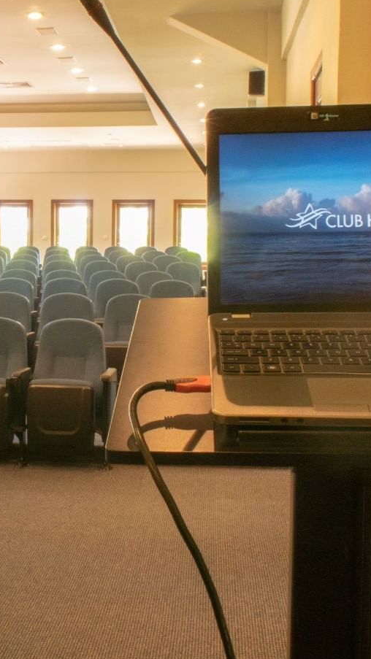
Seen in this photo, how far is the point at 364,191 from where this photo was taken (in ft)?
3.52

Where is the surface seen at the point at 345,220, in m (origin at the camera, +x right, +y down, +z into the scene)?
(0.22, -0.15, 1.08)

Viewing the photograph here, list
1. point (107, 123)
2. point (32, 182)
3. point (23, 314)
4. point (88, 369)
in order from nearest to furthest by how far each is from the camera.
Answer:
point (88, 369), point (23, 314), point (107, 123), point (32, 182)

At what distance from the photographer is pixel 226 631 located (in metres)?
1.09

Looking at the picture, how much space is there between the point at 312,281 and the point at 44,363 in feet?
12.8

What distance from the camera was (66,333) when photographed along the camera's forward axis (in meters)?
4.87

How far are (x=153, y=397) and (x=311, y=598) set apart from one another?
0.36 metres

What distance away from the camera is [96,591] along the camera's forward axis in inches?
113

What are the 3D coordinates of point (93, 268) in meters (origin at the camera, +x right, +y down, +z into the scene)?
(-1.22, -0.81, 10.22)

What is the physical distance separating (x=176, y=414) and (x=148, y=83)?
0.62 m

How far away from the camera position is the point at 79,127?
15.6 meters

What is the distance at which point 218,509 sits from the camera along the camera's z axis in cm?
371

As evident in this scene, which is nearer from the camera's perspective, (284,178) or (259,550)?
(284,178)

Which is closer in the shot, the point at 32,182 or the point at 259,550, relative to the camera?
the point at 259,550

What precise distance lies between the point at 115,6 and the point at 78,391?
18.7 ft

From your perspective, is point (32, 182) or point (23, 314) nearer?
point (23, 314)

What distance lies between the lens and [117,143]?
18.3 m

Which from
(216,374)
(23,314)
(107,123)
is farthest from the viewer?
(107,123)

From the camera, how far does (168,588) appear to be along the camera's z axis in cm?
290

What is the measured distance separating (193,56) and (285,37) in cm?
280

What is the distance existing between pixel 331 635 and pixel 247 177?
655mm

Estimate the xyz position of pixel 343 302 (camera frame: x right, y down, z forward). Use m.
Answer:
(0.22, -0.04, 1.08)

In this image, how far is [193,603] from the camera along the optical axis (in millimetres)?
2792
